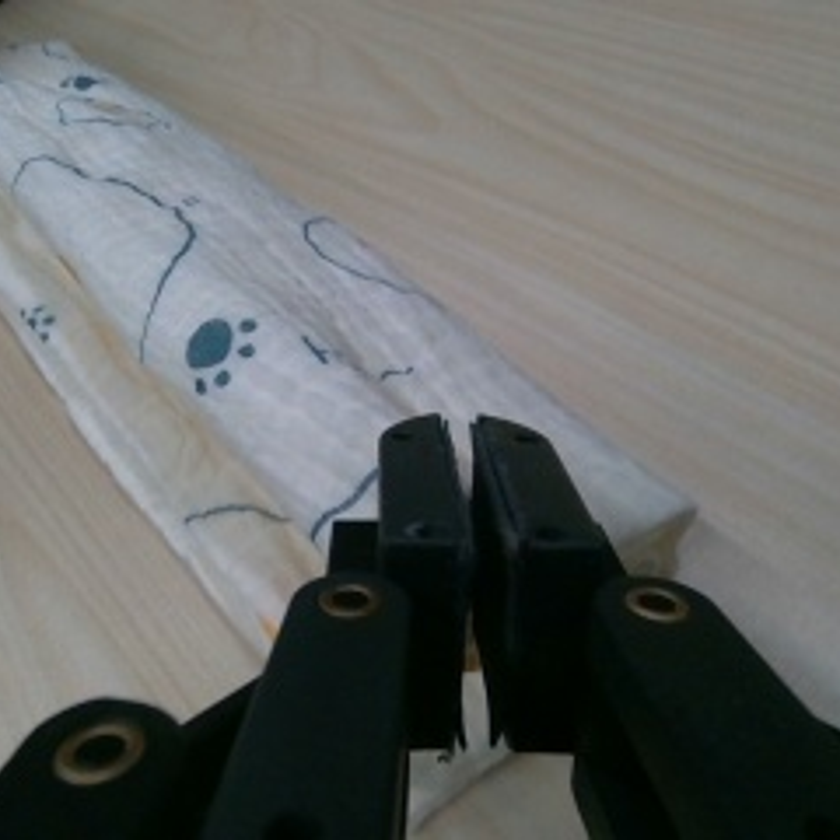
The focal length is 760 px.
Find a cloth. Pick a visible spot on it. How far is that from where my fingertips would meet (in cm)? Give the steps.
Where the fingertips would meet: pixel (440, 464), depth ≈ 11.2 cm
Cloth: pixel (236, 341), depth ≈ 16.3 cm
Ahead = object depth - fingertip depth = 16.3 - 11.2 = 5.1 cm
Right of the fingertips ≈ -4.0 cm
Down from the fingertips ≈ -2.3 cm
Straight-line distance = √(ahead² + right² + down²) = √(5.1² + (-4.0)² + (-2.3)²) = 6.9 cm
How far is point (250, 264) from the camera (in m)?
0.183
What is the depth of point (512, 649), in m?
0.074
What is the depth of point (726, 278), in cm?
18.2
